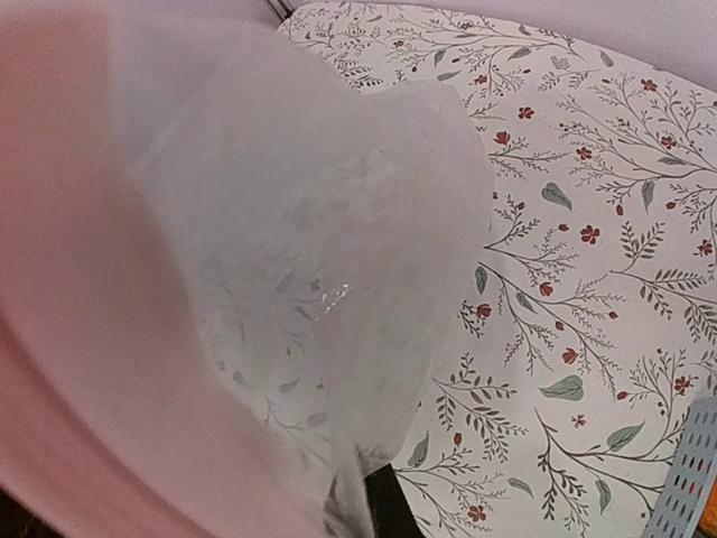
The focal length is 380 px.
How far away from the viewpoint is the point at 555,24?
1.156 feet

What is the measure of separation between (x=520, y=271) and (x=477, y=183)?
89 millimetres

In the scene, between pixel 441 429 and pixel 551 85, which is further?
pixel 551 85

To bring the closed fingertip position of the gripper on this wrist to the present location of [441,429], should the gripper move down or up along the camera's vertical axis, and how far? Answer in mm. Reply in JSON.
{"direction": "down", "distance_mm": 74}

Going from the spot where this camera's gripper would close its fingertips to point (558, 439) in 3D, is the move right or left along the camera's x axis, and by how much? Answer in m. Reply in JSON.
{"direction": "right", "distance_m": 0.143}

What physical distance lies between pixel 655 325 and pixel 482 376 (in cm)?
14.4

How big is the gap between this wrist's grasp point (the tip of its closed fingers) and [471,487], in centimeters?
20.8

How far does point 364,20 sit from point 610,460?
613 millimetres

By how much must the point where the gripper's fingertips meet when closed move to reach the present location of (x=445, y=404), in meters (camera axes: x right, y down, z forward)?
(0.065, 0.055, 0.186)

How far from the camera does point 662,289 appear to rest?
0.23m

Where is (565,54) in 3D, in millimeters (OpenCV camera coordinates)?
(227, -235, 337)

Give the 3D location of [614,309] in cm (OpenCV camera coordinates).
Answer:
(19.4, 3.3, 24.6)

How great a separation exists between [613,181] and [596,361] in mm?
155

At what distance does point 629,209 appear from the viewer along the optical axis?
0.26m

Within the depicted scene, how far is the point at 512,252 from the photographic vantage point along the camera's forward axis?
0.30 m

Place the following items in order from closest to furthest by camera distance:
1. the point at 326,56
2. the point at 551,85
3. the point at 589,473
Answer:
1. the point at 589,473
2. the point at 551,85
3. the point at 326,56

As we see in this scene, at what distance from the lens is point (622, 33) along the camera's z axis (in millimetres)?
296

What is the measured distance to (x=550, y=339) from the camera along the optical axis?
262mm

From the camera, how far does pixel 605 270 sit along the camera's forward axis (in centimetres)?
25.9

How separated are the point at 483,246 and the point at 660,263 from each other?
15.3 centimetres

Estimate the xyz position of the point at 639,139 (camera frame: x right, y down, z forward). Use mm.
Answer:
(259, -117, 275)

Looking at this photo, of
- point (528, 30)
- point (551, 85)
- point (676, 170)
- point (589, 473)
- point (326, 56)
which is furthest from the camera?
point (326, 56)

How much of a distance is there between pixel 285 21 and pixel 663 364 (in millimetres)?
750

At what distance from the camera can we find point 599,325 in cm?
24.8

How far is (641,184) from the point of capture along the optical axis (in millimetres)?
264

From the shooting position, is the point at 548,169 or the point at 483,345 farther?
the point at 548,169
